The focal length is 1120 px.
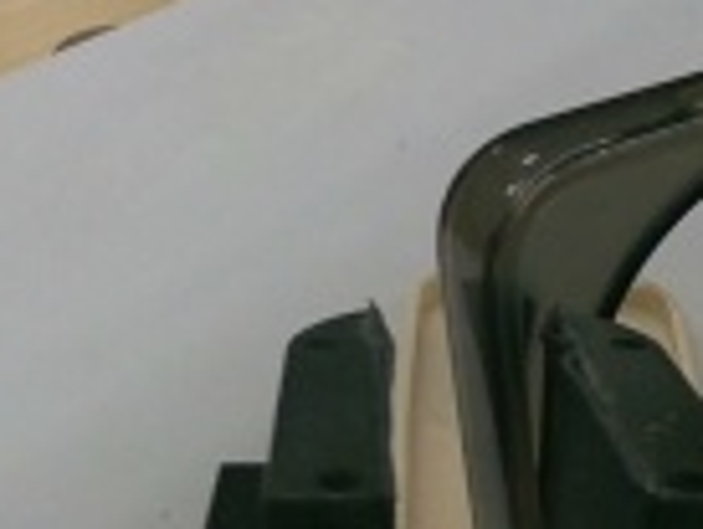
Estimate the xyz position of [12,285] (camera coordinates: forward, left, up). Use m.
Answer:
(0.348, 0.105, -0.007)

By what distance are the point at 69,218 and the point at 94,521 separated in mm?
125

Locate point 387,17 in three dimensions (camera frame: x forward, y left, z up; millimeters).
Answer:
(473, -15, 103)

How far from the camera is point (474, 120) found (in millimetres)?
418

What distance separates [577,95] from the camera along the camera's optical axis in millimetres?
433

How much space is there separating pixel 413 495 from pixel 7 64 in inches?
11.55

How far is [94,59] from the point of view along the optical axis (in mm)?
447

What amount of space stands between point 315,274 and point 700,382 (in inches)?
4.79

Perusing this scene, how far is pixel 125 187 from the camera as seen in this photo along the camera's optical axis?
38.6 centimetres

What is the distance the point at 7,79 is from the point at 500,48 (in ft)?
0.64

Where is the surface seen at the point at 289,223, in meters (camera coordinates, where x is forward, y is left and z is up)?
(0.373, 0.020, 0.013)

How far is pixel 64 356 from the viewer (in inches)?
12.82

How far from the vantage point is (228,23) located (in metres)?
0.47

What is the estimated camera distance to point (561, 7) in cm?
48.2

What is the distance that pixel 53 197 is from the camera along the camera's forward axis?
1.248ft

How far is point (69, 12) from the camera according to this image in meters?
0.52
